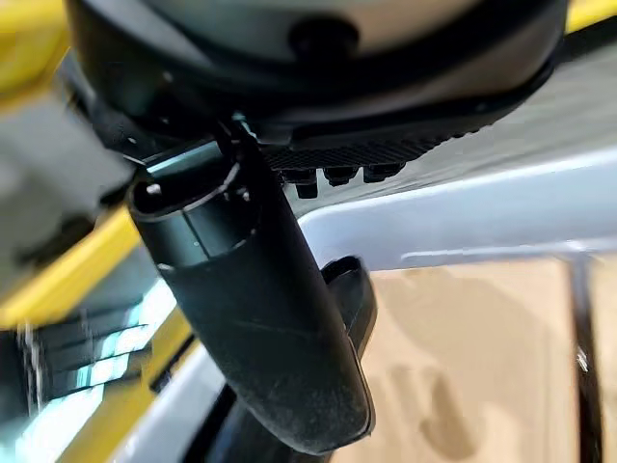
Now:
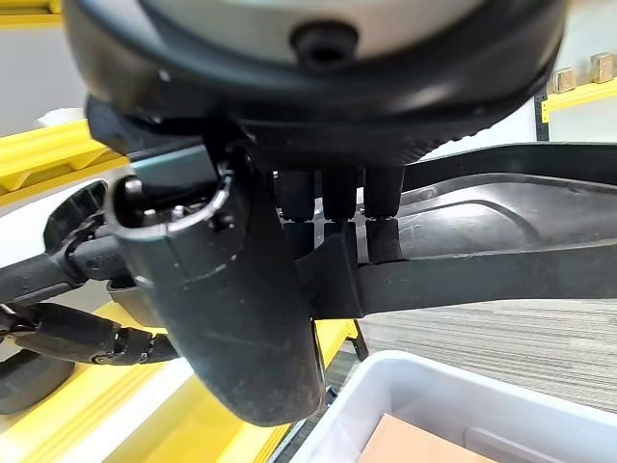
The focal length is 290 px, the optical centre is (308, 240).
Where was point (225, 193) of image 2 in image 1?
moved
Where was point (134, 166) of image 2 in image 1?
moved
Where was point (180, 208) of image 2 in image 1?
moved
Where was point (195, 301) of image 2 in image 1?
on the gripper
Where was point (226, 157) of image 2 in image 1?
on the gripper
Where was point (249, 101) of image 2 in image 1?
on the gripper
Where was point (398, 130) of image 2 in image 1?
on the gripper
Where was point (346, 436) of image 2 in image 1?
hidden
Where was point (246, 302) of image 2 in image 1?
on the gripper
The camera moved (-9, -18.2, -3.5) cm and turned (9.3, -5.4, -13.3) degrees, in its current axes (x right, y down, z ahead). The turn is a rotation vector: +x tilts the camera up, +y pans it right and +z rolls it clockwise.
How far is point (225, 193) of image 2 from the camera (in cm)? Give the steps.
In image 1: it moved, so can't triangulate
Estimated depth ≈ 6.0 cm
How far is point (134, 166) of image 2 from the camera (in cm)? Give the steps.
In image 1: it moved, so can't triangulate
Estimated depth ≈ 6.1 cm
